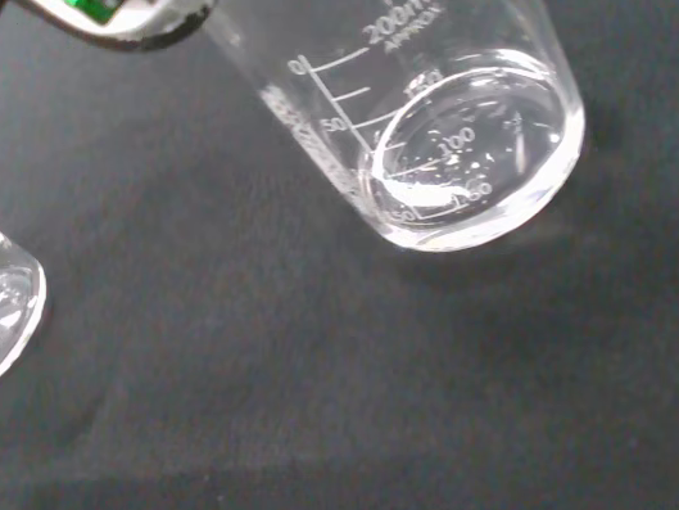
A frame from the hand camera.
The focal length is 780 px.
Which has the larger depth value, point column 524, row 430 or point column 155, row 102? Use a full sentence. As for point column 524, row 430 and point column 155, row 102, the farther away is point column 155, row 102.
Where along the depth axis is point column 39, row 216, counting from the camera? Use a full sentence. From the viewpoint of this photo, point column 39, row 216 is 0.317 meters away.
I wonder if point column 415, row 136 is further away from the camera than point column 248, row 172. No
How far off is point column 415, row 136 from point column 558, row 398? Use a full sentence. The distance separating point column 558, row 398 and point column 415, row 136 is roughly 0.062 meters.
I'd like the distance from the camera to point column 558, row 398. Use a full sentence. Relative to the camera, point column 558, row 398 sits at a depth of 0.165 meters.
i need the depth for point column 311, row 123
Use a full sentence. Seen from the camera, point column 311, row 123 lies at a depth of 0.171 meters.
